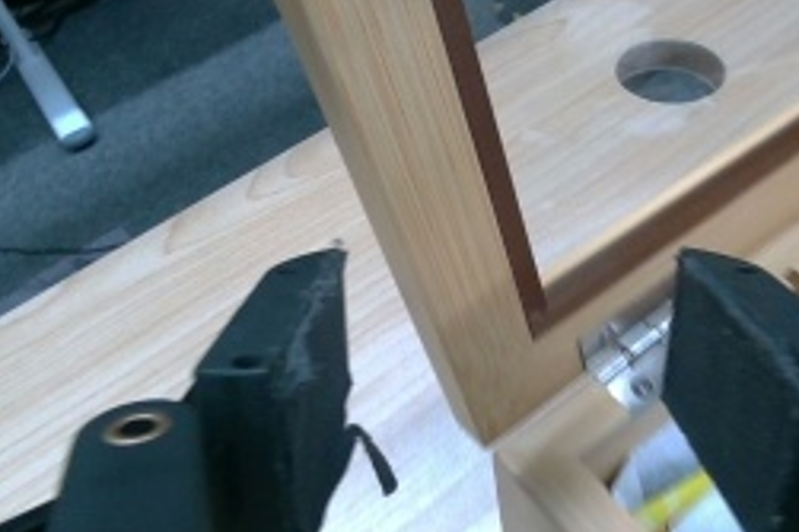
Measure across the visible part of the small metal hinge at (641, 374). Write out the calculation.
True span ≈ 1.9 cm
Edge pixels: (622, 321), (653, 404)
Apparent span = √((653 − 622)² + (404 − 321)²) = 89 px
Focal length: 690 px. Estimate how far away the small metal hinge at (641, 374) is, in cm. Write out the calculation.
Distance from the camera = focal length × true span / apparent span = 690 × 1.9 / 89 = 14.7 cm
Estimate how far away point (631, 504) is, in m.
0.16
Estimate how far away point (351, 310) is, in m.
0.26
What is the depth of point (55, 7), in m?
1.71
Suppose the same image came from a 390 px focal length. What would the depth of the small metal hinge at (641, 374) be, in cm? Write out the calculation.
Distance from the camera = focal length × true span / apparent span = 390 × 1.9 / 89 = 8.3 cm
